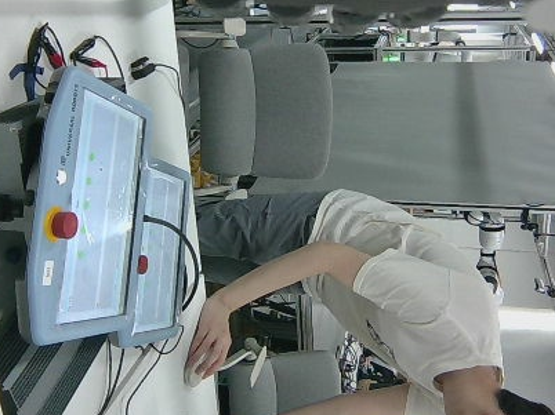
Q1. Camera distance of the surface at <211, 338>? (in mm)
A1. About 1257 millimetres

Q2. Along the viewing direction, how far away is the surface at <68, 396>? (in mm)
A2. About 767 millimetres

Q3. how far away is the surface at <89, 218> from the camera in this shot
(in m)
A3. About 0.746 metres

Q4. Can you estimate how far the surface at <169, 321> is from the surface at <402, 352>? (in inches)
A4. About 21.6 inches

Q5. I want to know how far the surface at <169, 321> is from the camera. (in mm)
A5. About 1022 millimetres

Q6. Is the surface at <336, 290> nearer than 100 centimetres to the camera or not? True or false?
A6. False

